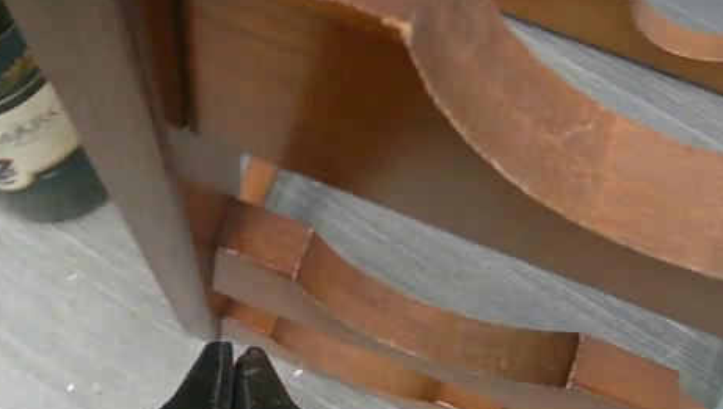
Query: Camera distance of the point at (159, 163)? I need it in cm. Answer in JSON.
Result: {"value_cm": 9.5}
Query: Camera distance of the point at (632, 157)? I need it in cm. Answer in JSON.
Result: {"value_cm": 8.2}
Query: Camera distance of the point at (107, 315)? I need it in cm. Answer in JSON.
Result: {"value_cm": 29.5}
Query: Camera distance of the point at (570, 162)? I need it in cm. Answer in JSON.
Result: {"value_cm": 8.0}
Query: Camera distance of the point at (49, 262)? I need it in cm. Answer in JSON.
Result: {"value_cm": 29.8}
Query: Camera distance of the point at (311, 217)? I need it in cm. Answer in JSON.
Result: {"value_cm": 32.8}
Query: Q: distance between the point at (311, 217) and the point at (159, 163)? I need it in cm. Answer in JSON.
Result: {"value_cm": 23.3}
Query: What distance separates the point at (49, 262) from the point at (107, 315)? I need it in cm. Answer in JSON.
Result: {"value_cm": 3.8}
